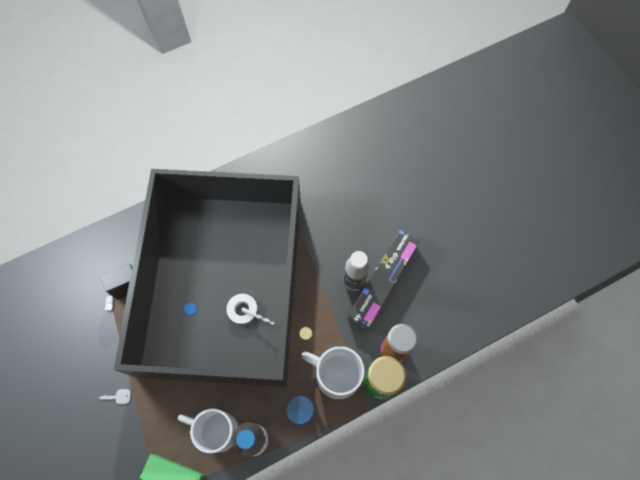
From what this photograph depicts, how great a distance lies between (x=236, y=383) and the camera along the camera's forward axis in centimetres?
108.3

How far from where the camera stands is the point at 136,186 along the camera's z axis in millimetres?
2167

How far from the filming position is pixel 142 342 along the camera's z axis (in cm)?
109.7

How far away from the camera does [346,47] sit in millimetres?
2398

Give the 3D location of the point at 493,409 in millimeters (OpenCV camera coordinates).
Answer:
(586, 573, 1874)

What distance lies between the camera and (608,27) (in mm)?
1326

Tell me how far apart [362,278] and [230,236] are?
1.017 ft

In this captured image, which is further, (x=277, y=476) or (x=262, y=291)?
(x=277, y=476)

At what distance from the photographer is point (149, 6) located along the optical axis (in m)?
2.139

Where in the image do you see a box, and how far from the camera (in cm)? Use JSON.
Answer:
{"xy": [117, 281], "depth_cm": 109.1}

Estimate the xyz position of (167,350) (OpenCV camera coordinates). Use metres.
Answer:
(-0.305, 0.221, 1.109)

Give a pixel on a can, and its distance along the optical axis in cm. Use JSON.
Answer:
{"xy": [384, 378], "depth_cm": 97.5}

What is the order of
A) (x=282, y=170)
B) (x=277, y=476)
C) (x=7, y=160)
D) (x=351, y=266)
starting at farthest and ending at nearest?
(x=7, y=160), (x=277, y=476), (x=282, y=170), (x=351, y=266)

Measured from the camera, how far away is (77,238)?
1.198 meters

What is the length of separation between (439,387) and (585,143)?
38.52 inches

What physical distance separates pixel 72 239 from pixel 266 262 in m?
0.424

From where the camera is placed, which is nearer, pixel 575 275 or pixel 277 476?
pixel 575 275

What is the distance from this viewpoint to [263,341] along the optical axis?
1115 mm

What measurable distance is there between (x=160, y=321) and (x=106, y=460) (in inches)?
10.79
